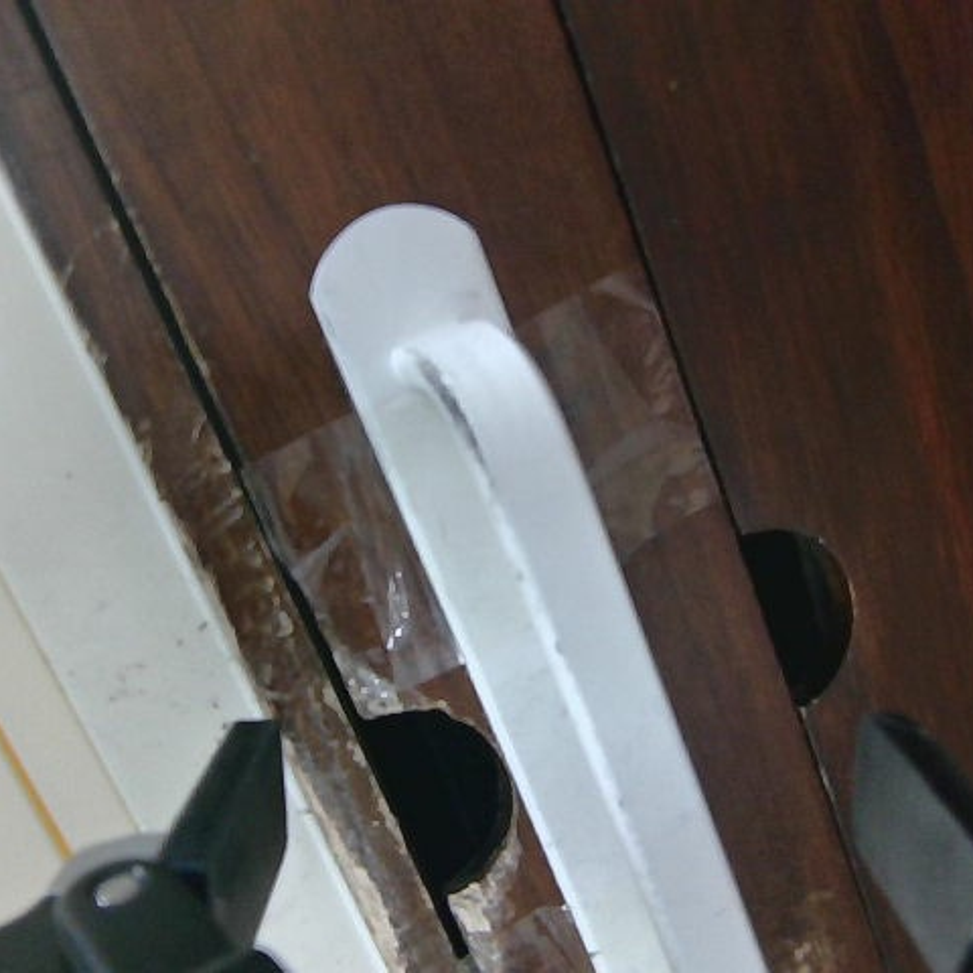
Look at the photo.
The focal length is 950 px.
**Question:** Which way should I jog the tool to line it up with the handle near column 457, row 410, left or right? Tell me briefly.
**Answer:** Left, judging by the image.

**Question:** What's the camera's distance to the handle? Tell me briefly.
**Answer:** About 137 mm from the camera.

